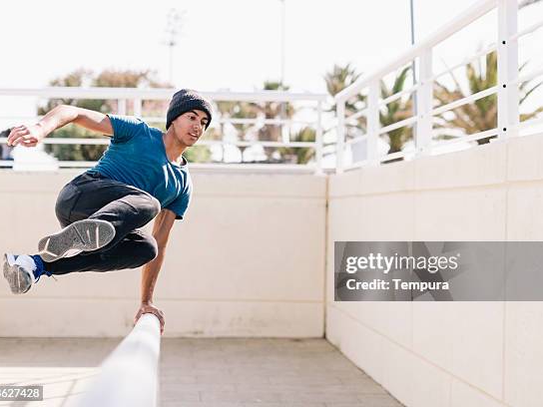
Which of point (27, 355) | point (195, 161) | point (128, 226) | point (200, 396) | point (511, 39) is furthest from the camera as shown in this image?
point (195, 161)

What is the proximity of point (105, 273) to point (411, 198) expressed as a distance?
179 inches

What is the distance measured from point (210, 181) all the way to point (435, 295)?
15.6 feet

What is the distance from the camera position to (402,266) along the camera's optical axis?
24.2ft

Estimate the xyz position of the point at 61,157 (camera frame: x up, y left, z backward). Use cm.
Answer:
(172, 778, -3388)

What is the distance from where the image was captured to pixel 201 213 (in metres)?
10.7

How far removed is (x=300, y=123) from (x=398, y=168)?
3.55 meters

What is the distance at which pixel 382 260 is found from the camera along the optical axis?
7.96m

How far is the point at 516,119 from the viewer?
17.2 feet

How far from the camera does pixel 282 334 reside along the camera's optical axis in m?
10.8

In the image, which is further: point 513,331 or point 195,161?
point 195,161

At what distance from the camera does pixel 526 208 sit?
15.8ft

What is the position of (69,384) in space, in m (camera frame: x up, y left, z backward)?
(-1.53, 1.71, -7.73)

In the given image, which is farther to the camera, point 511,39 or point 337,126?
point 337,126

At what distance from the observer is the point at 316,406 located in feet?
23.2

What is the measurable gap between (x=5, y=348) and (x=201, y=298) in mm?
2278

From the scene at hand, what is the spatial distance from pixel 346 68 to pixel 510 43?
36.4m

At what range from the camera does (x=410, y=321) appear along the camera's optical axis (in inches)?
279

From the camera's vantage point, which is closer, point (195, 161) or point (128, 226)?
point (128, 226)

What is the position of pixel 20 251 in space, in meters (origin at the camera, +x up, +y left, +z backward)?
(-0.56, 2.89, -10.54)

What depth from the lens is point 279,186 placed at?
1084 centimetres

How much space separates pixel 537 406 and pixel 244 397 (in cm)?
324

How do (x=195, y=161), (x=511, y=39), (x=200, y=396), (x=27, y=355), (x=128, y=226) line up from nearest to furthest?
(x=128, y=226)
(x=511, y=39)
(x=200, y=396)
(x=27, y=355)
(x=195, y=161)
